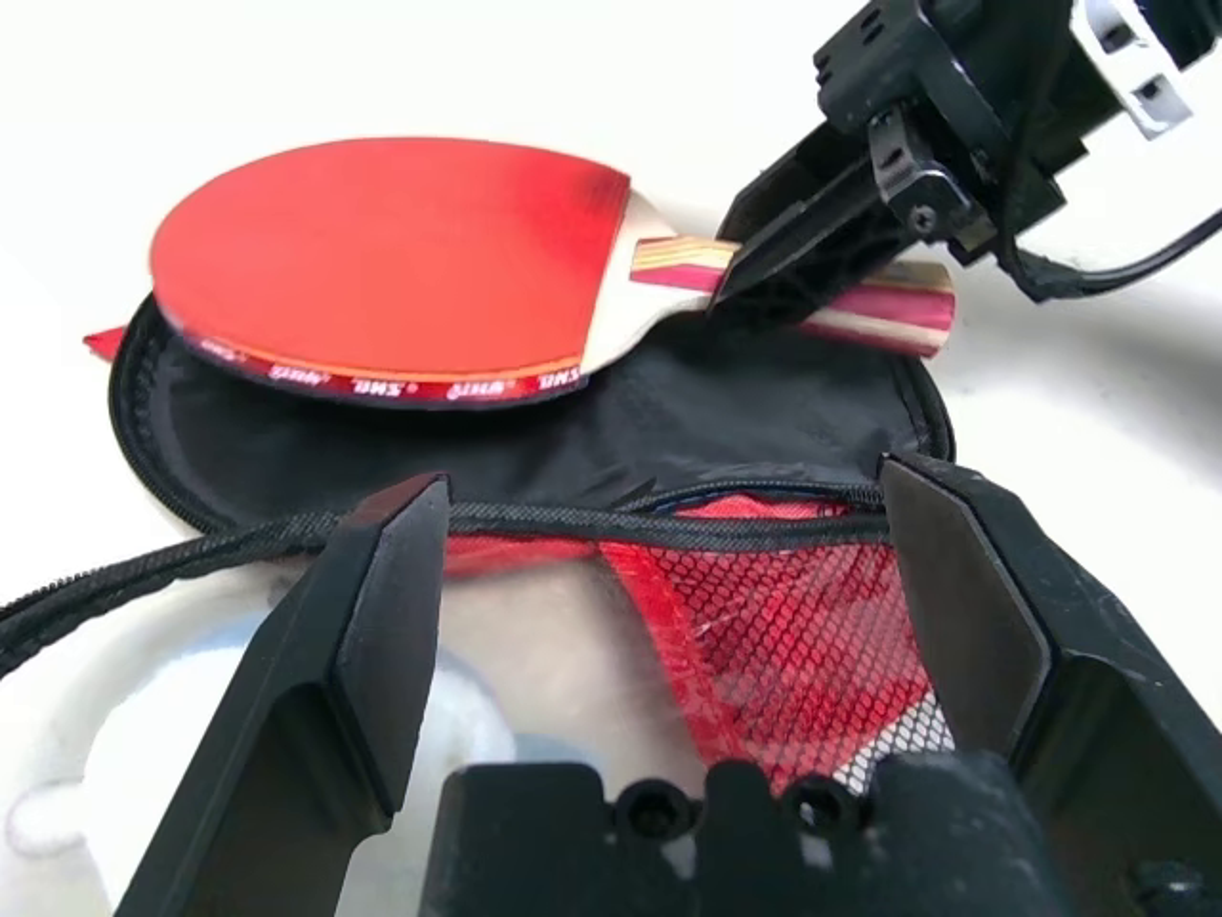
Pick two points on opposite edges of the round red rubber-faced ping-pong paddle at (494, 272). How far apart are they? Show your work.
Physical size ≈ 18.7 cm
Edges: (151, 272), (720, 272)
Size in pixels = 720 − 151 = 569 px
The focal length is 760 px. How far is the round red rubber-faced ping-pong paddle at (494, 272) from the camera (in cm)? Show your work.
Distance = focal length × physical size ÷ size in pixels = 760 × 18.7 ÷ 569 = 25.0 cm
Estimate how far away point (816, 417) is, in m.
0.264
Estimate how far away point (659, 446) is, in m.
0.251
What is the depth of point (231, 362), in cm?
22.9
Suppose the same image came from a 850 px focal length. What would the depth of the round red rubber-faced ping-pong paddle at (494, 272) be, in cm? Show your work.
Distance = focal length × physical size ÷ size in pixels = 850 × 18.7 ÷ 569 = 27.9 cm
